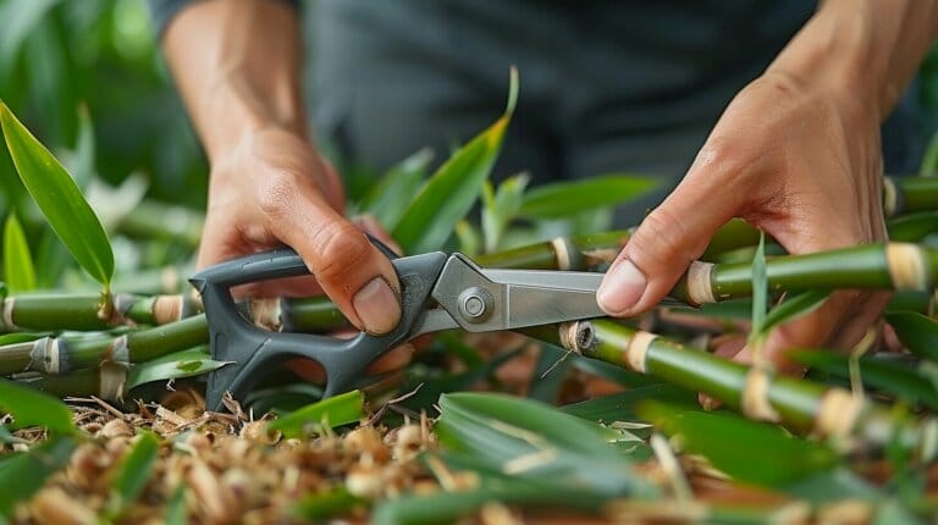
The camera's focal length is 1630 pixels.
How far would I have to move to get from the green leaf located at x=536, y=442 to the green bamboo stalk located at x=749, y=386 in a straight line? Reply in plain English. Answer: Estimated: 9.9 centimeters.
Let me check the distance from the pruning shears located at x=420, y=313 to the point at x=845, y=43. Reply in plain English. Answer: It's about 27.9 centimeters.
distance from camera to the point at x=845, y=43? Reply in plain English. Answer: The depth is 89.6 centimeters.
